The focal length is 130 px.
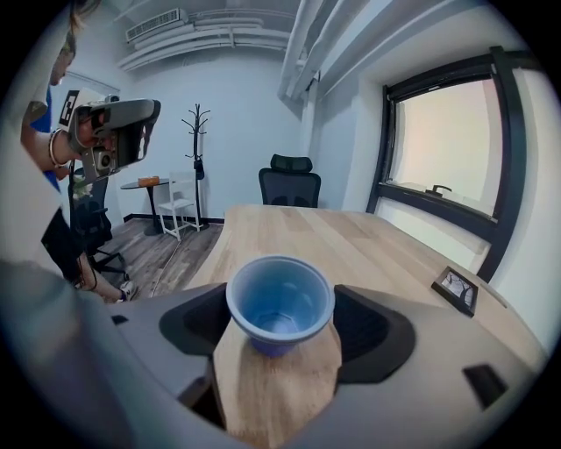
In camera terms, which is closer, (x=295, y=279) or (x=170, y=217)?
(x=295, y=279)

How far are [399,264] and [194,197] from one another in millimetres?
2082

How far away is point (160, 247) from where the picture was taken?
1.249 m

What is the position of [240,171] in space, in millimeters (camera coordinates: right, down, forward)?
(-586, -710, 1844)

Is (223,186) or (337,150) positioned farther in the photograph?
(223,186)

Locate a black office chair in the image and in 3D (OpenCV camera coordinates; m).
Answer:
(288, 188), at (0.070, -0.258, 1.063)

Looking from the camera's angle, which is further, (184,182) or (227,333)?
(184,182)

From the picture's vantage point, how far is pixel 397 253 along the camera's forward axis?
0.972ft

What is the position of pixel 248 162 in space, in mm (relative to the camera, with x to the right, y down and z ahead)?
(-464, -829, 1812)

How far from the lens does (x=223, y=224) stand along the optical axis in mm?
2097

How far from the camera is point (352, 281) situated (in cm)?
20.4

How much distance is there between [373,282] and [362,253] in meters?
0.106

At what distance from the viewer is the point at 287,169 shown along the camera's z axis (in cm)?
109.7

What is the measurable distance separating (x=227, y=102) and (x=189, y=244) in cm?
201.4

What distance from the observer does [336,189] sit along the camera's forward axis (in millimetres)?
1099

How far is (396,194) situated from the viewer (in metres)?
0.772

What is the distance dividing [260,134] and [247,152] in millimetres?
316

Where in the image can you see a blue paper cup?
(281, 302)

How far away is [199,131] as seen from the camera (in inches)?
59.82
